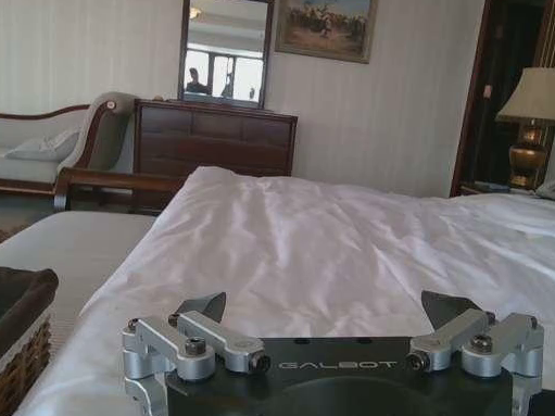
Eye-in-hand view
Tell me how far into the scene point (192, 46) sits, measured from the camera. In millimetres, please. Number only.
3406
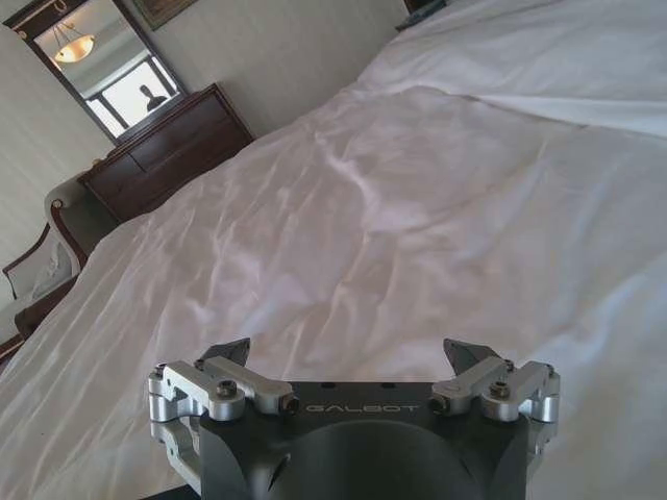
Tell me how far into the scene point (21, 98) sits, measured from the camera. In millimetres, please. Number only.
2931
